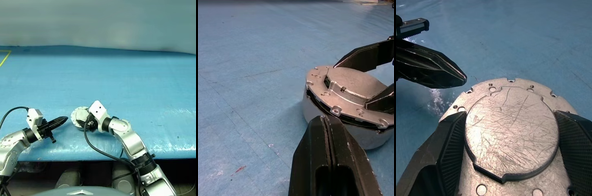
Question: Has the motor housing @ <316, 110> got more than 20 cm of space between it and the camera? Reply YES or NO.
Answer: NO.

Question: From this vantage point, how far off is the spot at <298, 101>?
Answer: 18 cm.

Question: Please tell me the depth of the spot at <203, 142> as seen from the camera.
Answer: 13 cm.

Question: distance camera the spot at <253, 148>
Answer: 13 cm.

